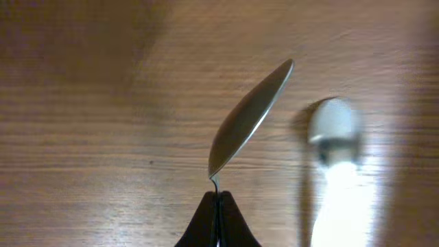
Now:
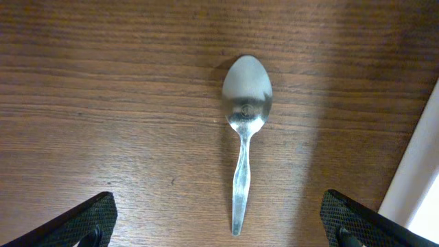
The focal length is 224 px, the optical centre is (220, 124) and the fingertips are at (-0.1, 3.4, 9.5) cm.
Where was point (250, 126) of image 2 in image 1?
[340, 167]
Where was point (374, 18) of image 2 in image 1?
out of view
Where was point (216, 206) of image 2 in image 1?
out of view
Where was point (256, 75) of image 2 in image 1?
[344, 117]
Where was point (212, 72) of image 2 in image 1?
[296, 116]
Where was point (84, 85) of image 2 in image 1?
[159, 133]
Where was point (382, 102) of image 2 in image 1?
out of view
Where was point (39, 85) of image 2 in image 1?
[112, 134]
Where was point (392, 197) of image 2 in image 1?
out of view
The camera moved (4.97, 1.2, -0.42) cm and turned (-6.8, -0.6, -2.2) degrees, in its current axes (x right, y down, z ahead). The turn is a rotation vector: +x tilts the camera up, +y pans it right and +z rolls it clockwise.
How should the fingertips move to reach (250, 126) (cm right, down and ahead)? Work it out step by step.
Same point in image 1: (340, 167)
Lens distortion: small
Corrected for the turn = (340, 167) rotated by (6.8, 0.6, 2.2) degrees = (340, 145)
Parallax in x = 340 - 250 = 90 px
Pixels from centre = 340 - 220 = 120 px
Depth = (focal length · move right - pixels from centre · move ahead) / parallax = (224 · 4.97 - 120 · (-0.42)) / 90 = (1113.28 - (-50.4)) / 90 = 1163.68 / 90 = 12.9 cm
Right of the camera = (x - centre x) · depth / focal length = (250 - 220) · 12.9 / 224 = 1.7 cm
Down from the camera = (y - centre y) · depth / focal length = (126 - 124) · 12.9 / 224 = 0.1 cm
From the fingertips = (right, down, depth) - fingertips = (1.7, 0.1, 12.9) - (-0.1, 3.4, 9.5) = (1.8, -3.3, 3.4) cm
Between the fingers? no
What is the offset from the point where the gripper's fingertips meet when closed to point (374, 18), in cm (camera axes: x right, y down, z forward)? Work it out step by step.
Same point in image 1: out of view, so can't triangulate
Depth ≈ 11.6 cm
Right of the camera ≈ 8.1 cm
Down from the camera ≈ -5.6 cm
From the fingertips = (right, down, depth) - fingertips = (8.1, -5.6, 11.6) - (-0.1, 3.4, 9.5) = (8.2, -9.0, 2.1) cm
Between the fingers? no
